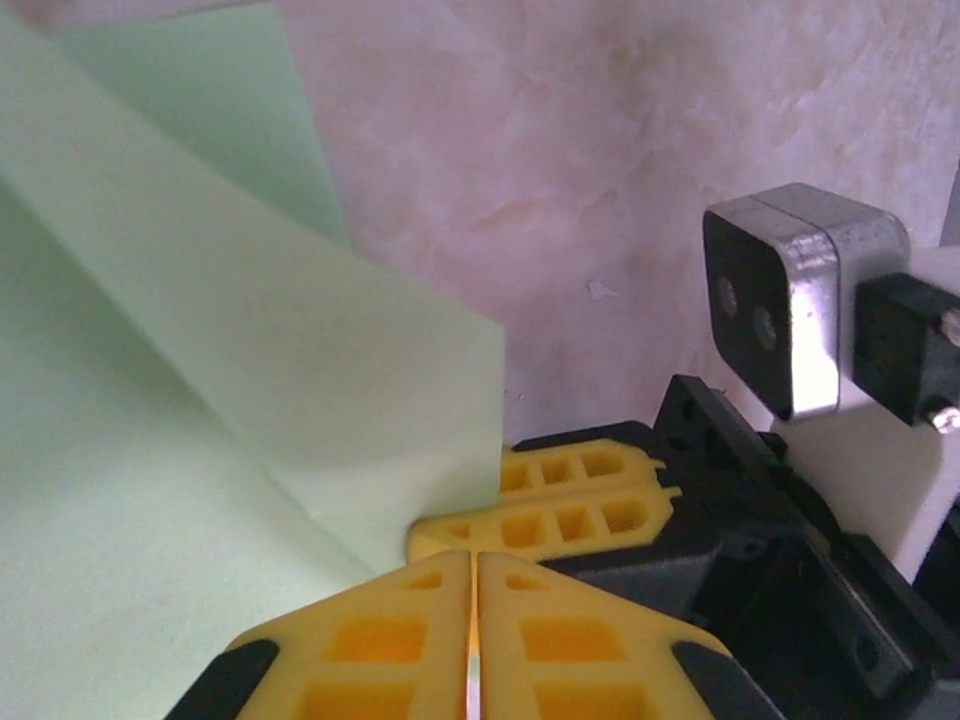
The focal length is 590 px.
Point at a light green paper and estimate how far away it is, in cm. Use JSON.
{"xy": [212, 75], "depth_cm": 10.2}
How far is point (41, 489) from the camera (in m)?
0.100
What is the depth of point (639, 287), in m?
0.203
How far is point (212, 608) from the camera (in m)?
0.126
